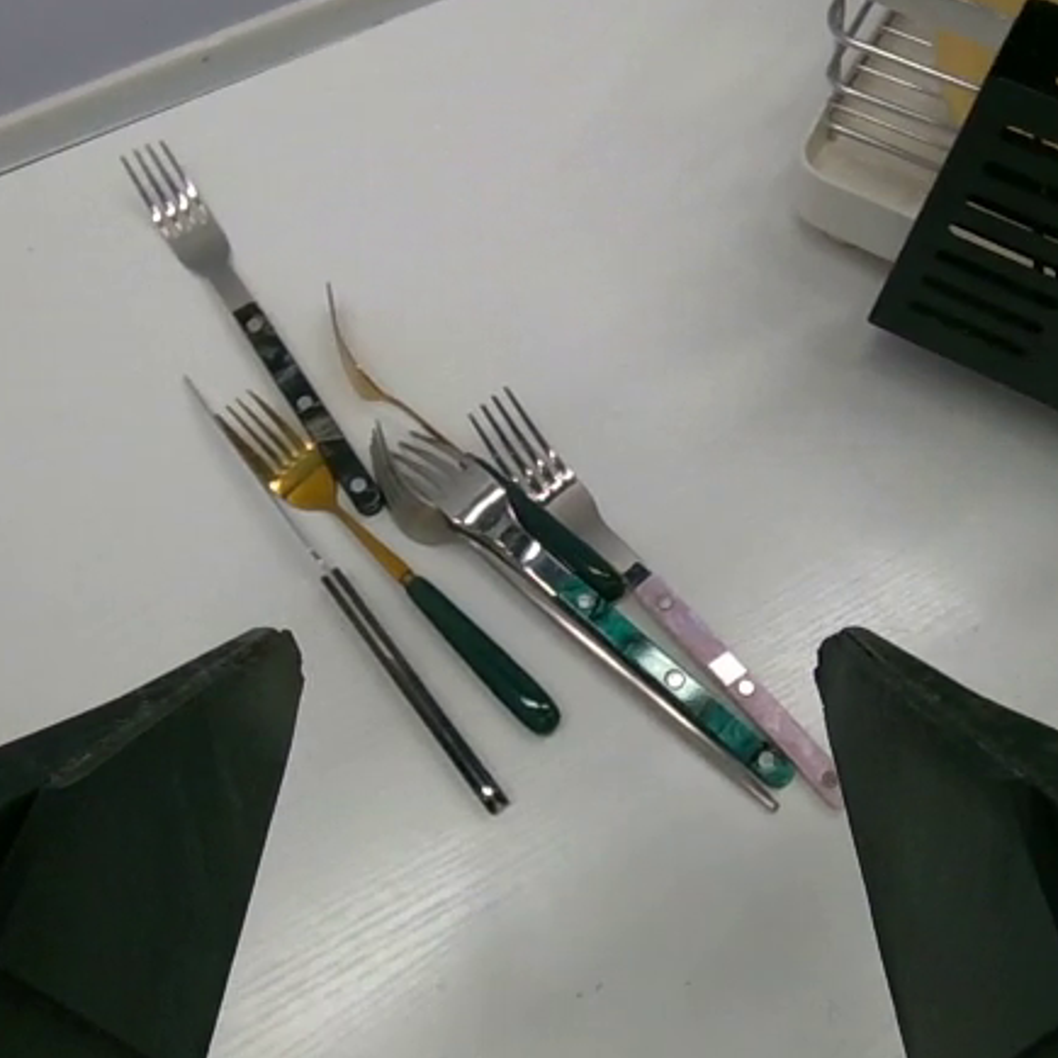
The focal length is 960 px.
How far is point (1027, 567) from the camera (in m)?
0.396
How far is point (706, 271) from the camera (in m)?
0.448
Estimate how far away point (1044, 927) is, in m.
0.076
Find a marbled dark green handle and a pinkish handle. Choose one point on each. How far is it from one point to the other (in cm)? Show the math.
Marbled dark green handle: at (509, 682), depth ≈ 36.5 cm
Pinkish handle: at (699, 643), depth ≈ 37.4 cm
Offset in the image plane ≈ 7.5 cm
Depth offset = 37.4 - 36.5 = 0.9 cm
Total distance = √(offset in the image plane² + depth offset²) = √(7.5² + 0.9²) = 7.6 cm
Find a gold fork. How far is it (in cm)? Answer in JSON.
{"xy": [283, 460], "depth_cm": 39.9}
